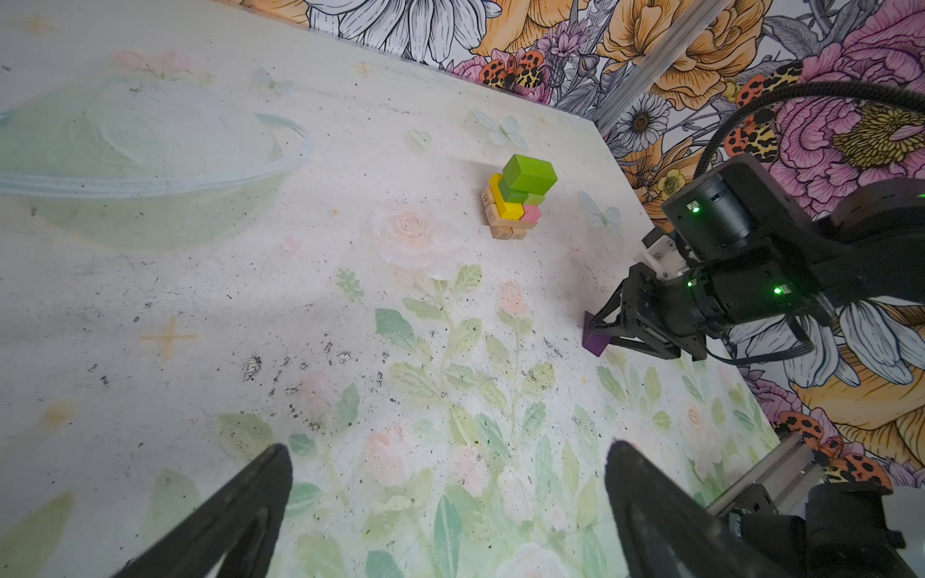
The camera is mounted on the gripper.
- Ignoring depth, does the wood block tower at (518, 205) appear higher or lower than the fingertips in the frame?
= higher
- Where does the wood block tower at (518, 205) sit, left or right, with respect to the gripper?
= right
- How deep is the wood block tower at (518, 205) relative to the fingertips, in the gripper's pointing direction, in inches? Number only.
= 14.4
